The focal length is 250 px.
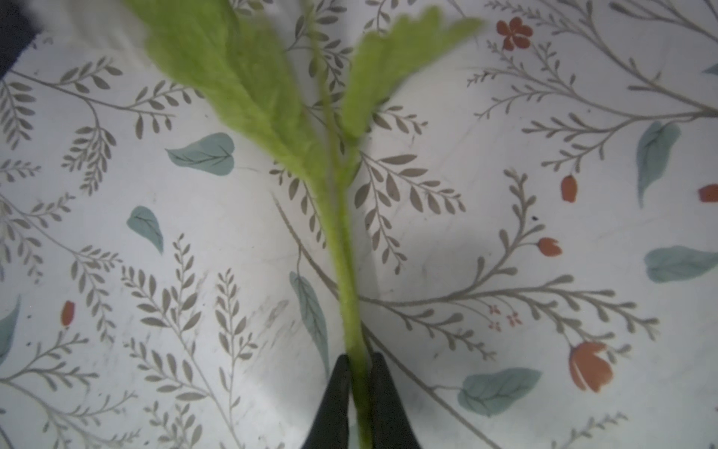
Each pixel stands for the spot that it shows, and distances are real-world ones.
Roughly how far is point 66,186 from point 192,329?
8.7 cm

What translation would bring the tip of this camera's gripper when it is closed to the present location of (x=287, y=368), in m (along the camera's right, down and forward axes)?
(-0.029, 0.003, 0.004)

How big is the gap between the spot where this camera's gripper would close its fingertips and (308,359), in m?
0.02

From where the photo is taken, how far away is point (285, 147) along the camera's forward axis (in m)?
0.10

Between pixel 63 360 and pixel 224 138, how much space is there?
11.1 centimetres

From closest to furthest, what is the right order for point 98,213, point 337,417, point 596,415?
point 337,417
point 596,415
point 98,213

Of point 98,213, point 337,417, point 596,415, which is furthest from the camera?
point 98,213

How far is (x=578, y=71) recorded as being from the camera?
0.10 meters

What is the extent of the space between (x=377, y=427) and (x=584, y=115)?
130 mm

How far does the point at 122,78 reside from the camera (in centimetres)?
11.9

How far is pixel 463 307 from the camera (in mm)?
97

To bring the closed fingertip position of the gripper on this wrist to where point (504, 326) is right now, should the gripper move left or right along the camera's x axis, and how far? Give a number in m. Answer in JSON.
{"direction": "right", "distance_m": 0.055}

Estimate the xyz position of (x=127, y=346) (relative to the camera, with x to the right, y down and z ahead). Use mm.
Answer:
(-97, 48, 105)

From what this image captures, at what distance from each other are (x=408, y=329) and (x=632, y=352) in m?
0.08

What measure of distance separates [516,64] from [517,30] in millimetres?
15

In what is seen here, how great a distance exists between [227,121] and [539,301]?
146 mm

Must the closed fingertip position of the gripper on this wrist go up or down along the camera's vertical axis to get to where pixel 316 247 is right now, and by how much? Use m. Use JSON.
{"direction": "up", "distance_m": 0.042}

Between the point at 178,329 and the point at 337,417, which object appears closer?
the point at 337,417

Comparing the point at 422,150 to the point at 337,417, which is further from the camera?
the point at 422,150

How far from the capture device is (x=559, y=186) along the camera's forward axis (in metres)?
0.10

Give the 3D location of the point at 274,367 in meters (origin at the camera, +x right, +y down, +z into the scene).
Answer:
(-0.034, 0.053, 0.100)

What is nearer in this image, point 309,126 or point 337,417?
point 337,417

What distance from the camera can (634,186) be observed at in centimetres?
9.7

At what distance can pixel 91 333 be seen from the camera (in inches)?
4.20

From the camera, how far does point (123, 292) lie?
10.8 cm

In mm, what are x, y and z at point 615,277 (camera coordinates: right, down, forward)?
(97, 19, 94)

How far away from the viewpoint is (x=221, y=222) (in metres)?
0.11
